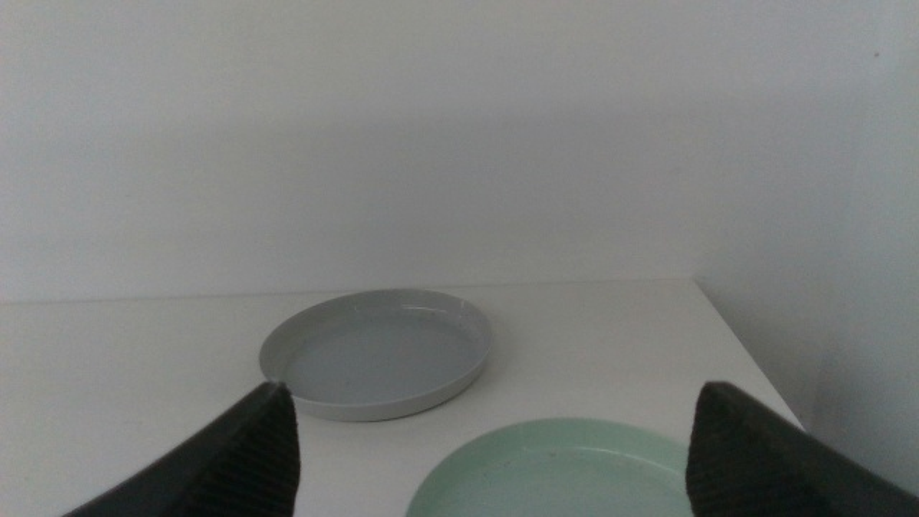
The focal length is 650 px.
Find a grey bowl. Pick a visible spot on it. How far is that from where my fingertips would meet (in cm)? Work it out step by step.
Where the fingertips would meet: at (490, 436), depth ≈ 11.9 cm
Grey bowl: at (376, 352), depth ≈ 54.2 cm
Forward = object depth − fingertip depth = 54.2 − 11.9 = 42.3 cm
Right of the fingertips ≈ -6.8 cm
Down from the fingertips ≈ 4.4 cm
Straight-line distance = √(forward² + right² + down²) = √(42.3² + (-6.8)² + 4.4²) = 43.1 cm
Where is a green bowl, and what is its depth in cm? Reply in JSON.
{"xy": [559, 467], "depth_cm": 39.5}
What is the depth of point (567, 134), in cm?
59.9
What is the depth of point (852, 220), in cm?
61.6
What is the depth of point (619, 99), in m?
0.588
